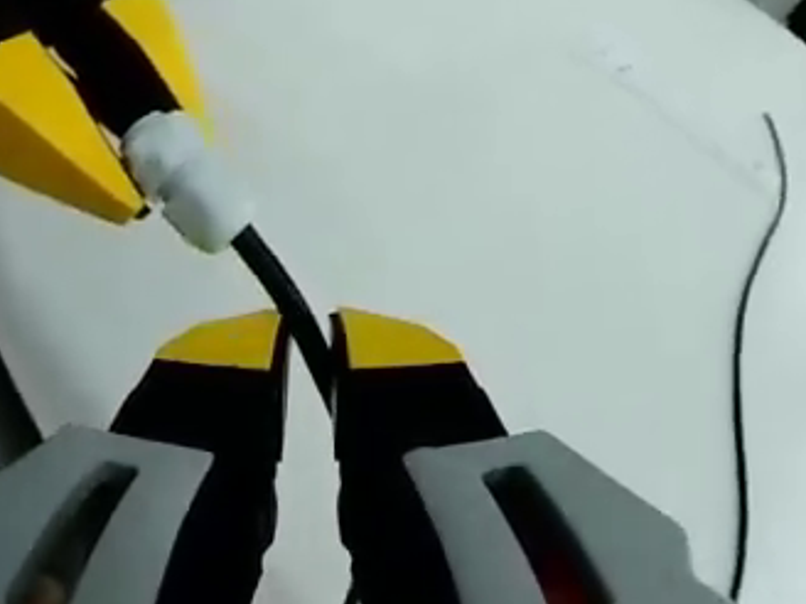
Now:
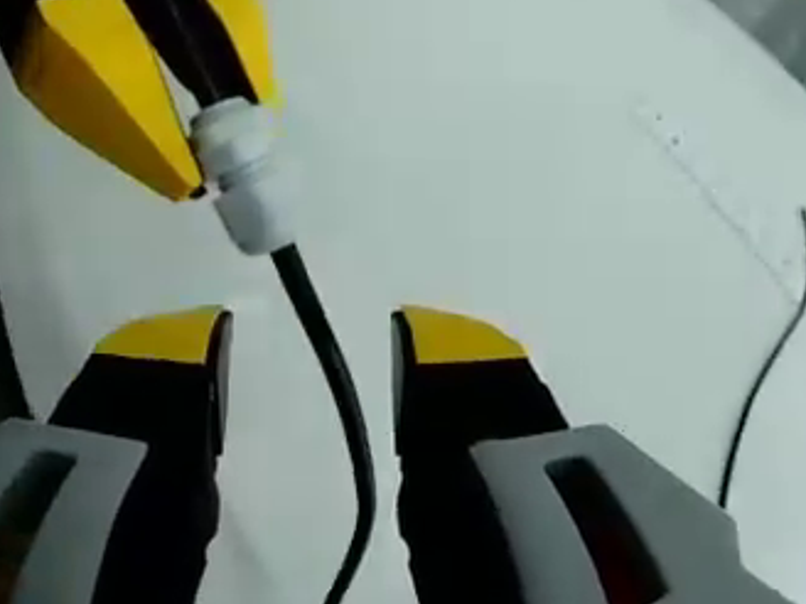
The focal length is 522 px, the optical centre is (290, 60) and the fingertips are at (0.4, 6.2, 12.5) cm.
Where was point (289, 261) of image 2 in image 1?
[249, 243]
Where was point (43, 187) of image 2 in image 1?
[10, 224]
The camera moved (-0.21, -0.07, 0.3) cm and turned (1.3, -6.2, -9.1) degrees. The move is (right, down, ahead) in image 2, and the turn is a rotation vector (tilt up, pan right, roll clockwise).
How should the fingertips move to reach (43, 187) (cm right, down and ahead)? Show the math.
Same point in image 1: (10, 224)
Lens distortion: too large to triangulate
Depth by eye: about 30.4 cm
Right of the camera: about -16.0 cm
Down from the camera: about 8.3 cm
From the fingertips = (right, down, depth) - fingertips = (-16.0, 8.3, 30.4) - (0.4, 6.2, 12.5) = (-16.4, 2.1, 17.9) cm
If I closed now, would that point be between the fingertips? no
